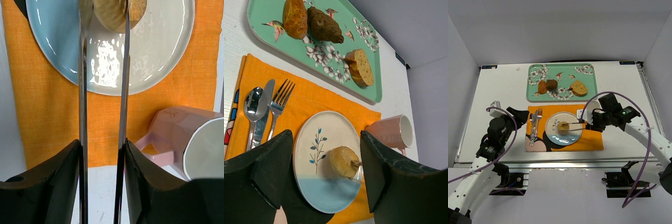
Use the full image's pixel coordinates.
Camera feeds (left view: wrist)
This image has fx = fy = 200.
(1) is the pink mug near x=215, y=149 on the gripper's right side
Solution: Yep.
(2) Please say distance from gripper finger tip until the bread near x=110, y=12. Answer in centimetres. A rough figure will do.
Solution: 13
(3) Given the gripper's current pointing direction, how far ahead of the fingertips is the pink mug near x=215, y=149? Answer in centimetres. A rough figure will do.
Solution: 3
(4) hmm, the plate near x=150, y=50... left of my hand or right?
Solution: right
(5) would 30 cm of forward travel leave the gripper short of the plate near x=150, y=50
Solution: Nope.
